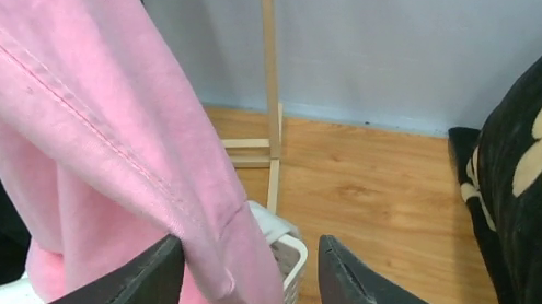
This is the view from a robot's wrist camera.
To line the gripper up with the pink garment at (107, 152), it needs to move 2 inches left.
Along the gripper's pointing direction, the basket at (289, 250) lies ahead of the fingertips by 5 inches.
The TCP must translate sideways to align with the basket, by 1 inch right.
